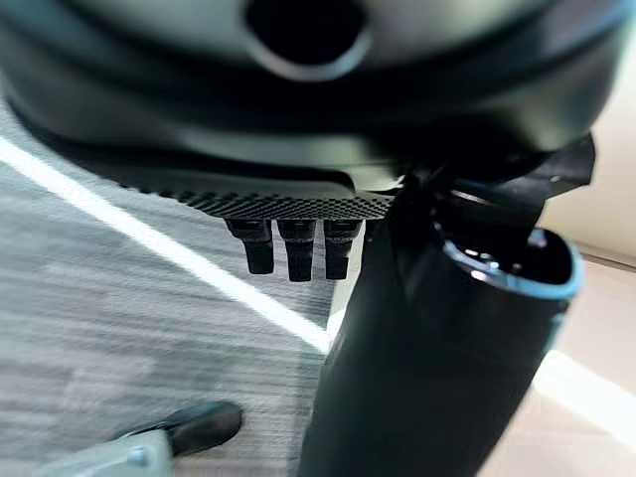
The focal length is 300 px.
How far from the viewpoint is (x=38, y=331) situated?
51.9 cm

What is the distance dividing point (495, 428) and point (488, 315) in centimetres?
3.4

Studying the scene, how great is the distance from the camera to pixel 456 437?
74 mm

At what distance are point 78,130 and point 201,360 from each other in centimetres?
59.3

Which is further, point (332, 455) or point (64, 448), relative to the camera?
point (64, 448)

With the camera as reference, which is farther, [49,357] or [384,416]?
[49,357]

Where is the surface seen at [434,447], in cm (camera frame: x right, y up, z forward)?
(2.6, -4.9, 7.6)

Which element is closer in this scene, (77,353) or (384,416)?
(384,416)

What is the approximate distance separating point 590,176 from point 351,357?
2.78 inches

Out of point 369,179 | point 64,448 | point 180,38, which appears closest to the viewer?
point 180,38

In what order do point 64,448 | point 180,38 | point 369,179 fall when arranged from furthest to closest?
point 64,448, point 369,179, point 180,38

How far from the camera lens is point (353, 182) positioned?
0.068 meters

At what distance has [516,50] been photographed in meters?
0.046

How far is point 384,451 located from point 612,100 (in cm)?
42.2

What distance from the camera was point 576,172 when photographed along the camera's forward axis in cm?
6.5

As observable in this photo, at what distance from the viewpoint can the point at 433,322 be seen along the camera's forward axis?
6.6 cm

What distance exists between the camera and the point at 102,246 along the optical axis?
0.579 metres

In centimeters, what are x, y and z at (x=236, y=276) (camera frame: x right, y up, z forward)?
(-19.8, -5.5, 62.0)

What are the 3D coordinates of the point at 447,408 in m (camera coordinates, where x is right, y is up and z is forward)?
(0.028, -0.038, 0.072)

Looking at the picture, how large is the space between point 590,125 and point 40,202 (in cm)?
81.2

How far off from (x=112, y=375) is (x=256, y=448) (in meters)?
0.286

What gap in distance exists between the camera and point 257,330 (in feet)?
1.968

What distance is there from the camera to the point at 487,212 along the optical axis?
0.062m
